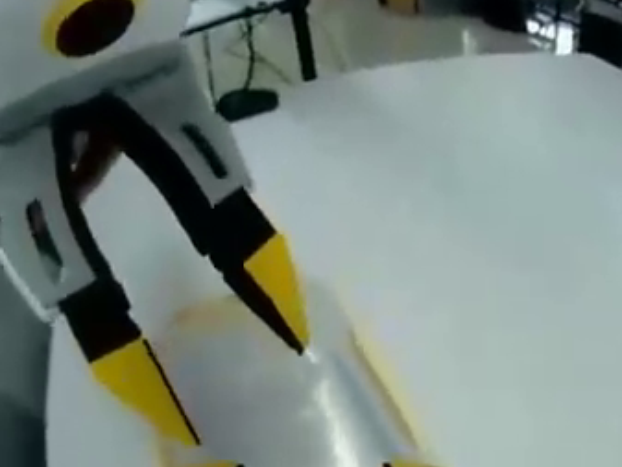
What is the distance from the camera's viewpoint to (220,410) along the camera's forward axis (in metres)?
0.236

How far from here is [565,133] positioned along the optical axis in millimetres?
458

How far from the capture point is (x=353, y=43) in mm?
3395

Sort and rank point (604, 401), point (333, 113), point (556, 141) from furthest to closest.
1. point (333, 113)
2. point (556, 141)
3. point (604, 401)

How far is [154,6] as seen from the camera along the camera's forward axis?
100mm

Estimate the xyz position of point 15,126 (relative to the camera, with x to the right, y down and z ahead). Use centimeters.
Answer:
(-9.8, -4.0, 10.1)

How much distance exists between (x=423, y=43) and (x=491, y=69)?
10.211 feet

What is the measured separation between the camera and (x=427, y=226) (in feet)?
1.126

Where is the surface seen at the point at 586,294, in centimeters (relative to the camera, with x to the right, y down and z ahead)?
(22.8, 4.3, 26.3)

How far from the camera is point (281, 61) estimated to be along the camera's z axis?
1.079m

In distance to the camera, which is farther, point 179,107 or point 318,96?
point 318,96

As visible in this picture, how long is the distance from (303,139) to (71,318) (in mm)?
411

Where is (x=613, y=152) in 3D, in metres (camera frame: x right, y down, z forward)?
(0.421, -0.129, 0.421)

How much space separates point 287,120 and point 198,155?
413 mm

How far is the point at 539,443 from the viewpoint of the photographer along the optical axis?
0.187 metres

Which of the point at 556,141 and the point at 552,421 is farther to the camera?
the point at 556,141

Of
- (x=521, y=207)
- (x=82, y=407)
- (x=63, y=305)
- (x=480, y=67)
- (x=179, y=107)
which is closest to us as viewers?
(x=63, y=305)

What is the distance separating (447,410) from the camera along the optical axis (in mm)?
216

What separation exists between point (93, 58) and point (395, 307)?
250mm

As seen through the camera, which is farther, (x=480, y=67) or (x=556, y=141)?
(x=480, y=67)

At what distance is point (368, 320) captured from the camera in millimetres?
277

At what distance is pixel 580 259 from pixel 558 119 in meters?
0.315

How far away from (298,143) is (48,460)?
43.3 cm
